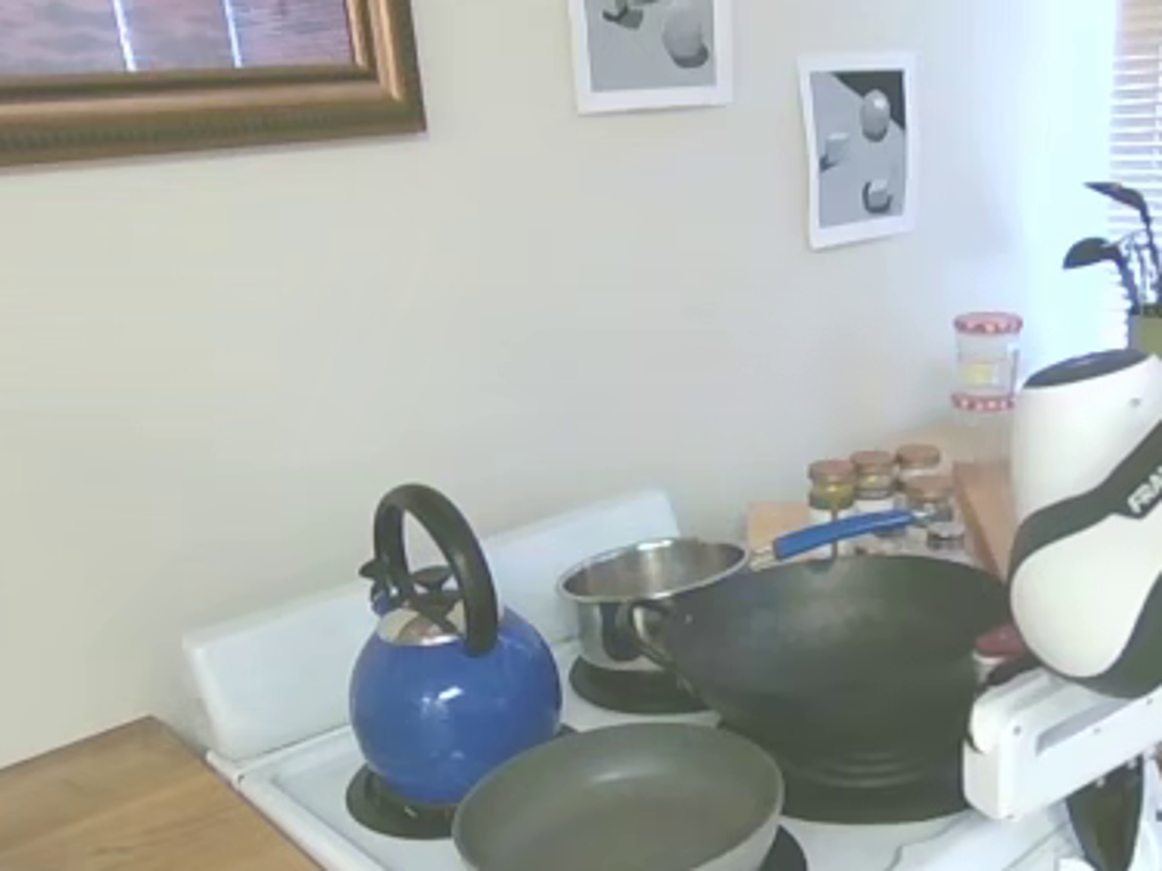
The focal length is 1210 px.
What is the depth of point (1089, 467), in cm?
64.0
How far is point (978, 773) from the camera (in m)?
0.711
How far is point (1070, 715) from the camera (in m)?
0.711
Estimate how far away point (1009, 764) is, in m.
0.694
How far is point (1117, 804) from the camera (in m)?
0.763
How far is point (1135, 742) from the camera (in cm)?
74.3
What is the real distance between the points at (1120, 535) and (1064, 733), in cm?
21.6
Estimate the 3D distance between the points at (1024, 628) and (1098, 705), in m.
0.166
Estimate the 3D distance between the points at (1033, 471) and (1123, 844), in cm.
27.2
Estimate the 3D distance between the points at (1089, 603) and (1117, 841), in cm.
29.1
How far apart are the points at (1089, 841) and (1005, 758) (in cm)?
14.0
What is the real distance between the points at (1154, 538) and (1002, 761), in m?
0.212
